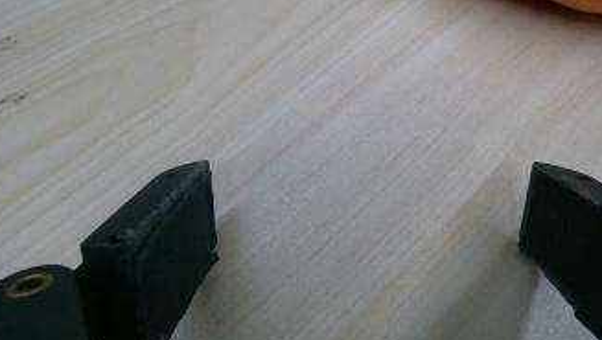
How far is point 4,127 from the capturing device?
13.2 centimetres

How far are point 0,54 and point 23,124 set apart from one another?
1.33 inches

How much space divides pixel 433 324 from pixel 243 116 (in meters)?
0.081

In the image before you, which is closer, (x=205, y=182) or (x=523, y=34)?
(x=205, y=182)

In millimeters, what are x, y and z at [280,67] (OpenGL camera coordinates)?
(-7, 35, -135)

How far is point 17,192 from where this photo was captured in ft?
0.398

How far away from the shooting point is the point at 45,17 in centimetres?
15.3

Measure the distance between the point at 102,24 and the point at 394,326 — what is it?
0.465 ft

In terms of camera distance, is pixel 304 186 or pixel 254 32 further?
pixel 254 32

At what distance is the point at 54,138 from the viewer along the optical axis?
12.8cm

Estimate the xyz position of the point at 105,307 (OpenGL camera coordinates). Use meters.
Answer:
(-0.030, -0.021, -0.065)

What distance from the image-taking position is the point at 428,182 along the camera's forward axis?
0.370 ft

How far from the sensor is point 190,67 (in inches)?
5.42

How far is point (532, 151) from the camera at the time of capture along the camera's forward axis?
0.377 feet

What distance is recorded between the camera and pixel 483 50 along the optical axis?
0.133 meters

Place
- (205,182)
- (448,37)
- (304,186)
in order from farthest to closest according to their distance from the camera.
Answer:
1. (448,37)
2. (304,186)
3. (205,182)

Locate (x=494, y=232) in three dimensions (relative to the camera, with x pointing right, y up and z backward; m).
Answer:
(0.053, -0.017, -0.105)

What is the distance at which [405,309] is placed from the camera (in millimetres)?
98

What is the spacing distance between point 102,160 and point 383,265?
8.8 centimetres

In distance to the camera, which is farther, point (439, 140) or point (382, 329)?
point (439, 140)

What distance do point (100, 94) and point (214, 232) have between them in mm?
68

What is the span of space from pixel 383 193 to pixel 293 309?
0.040 metres

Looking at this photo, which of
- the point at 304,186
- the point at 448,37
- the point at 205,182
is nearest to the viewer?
the point at 205,182
